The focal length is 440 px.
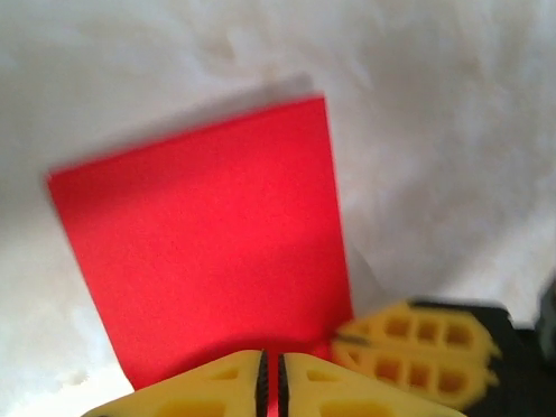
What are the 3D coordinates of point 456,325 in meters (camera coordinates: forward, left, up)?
(0.172, -0.070, -0.046)

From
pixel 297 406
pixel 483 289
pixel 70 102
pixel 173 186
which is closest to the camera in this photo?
pixel 297 406

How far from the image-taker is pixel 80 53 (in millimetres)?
121

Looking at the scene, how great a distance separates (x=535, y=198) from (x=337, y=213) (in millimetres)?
187

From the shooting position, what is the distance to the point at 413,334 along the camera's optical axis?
0.576 ft

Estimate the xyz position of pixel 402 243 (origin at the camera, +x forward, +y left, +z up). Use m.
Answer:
(0.219, -0.062, -0.018)

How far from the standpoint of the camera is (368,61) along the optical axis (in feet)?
0.619

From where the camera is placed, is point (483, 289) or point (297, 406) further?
point (483, 289)

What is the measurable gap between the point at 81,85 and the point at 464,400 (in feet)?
0.516

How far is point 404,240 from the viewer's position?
0.220 metres

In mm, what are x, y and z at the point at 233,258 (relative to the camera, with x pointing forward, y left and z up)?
(160, 16, -18)

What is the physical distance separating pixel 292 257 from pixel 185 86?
0.077m

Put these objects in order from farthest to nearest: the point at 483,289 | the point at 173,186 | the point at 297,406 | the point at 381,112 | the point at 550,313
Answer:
1. the point at 483,289
2. the point at 381,112
3. the point at 550,313
4. the point at 173,186
5. the point at 297,406

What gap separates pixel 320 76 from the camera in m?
0.174

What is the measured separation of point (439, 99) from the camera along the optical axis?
222 millimetres

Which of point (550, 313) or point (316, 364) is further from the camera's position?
point (550, 313)

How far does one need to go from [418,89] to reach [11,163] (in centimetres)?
17.4

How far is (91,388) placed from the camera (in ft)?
0.443

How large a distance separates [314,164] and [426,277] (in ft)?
0.337

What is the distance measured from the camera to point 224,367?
81 millimetres

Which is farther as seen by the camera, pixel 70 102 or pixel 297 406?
pixel 70 102

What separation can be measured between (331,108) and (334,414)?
0.132 metres

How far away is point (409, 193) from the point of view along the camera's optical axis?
21.7 cm
